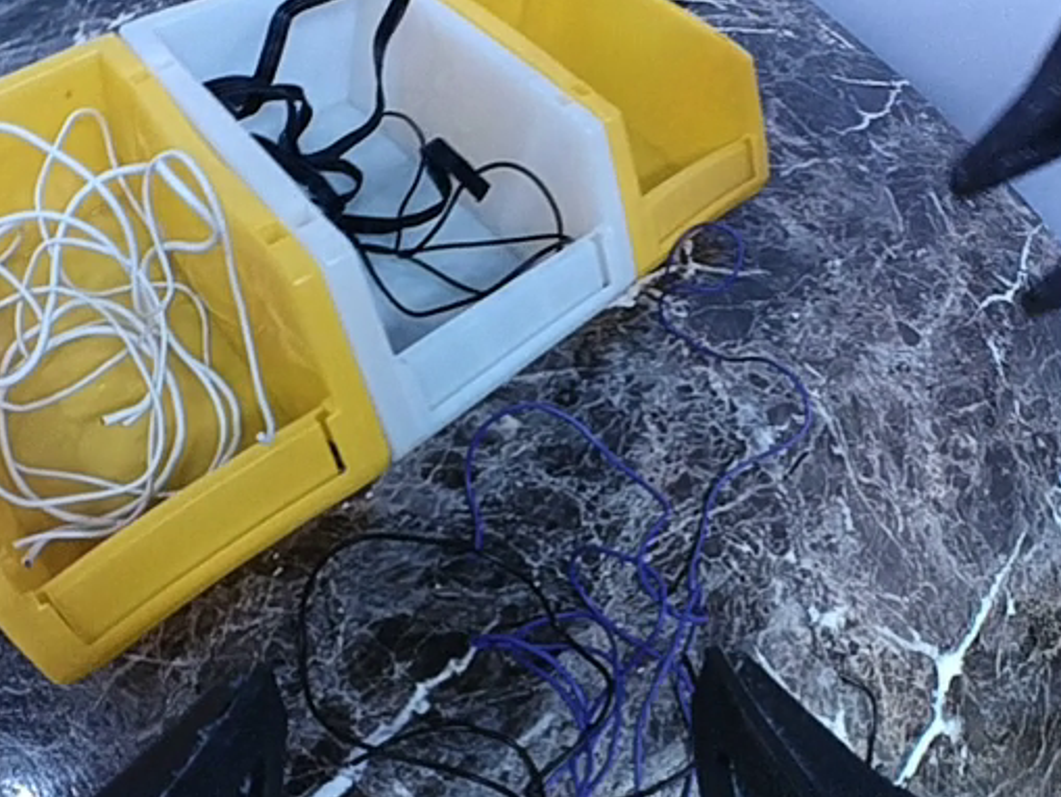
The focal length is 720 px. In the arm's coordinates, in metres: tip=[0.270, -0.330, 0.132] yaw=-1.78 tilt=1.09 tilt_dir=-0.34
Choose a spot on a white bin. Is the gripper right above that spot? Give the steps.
White bin: pixel (472, 92)
Where the gripper would land: (395, 744)
Offset right in the picture ≈ 0.010 m
Offset up in the picture ≈ 0.225 m
Picture right, in the arm's axes = (cos(yaw), sin(yaw)) = (cos(-1.78), sin(-1.78)) = (-0.208, -0.978)
Picture up, in the arm's axes = (-sin(yaw), cos(yaw)) = (0.978, -0.208)
Move = offset right × picture right + offset up × picture up = 0.010 × (-0.208, -0.978) + 0.225 × (0.978, -0.208) = (0.218, -0.057) m
Goal = tip + move = (0.270, -0.330) + (0.218, -0.057) = (0.488, -0.387) m
Distance to move = √(0.218² + (-0.057)²) = 0.225 m
Lined up (within 0.02 m)? 0.225 ≥ 0.02, so no
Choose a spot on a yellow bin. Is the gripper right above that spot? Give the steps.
Yellow bin: pixel (71, 608)
Where the gripper would land: (395, 744)
Offset right in the picture ≈ -0.090 m
Offset up in the picture ≈ 0.022 m
Picture right, in the arm's axes = (cos(yaw), sin(yaw)) = (cos(-1.78), sin(-1.78)) = (-0.208, -0.978)
Picture up, in the arm's axes = (-sin(yaw), cos(yaw)) = (0.978, -0.208)
Move = offset right × picture right + offset up × picture up = -0.090 × (-0.208, -0.978) + 0.022 × (0.978, -0.208) = (0.040, 0.083) m
Goal = tip + move = (0.270, -0.330) + (0.040, 0.083) = (0.310, -0.247) m
Distance to move = √(0.040² + 0.083²) = 0.092 m
Lined up (within 0.02 m)? 0.092 ≥ 0.02, so no
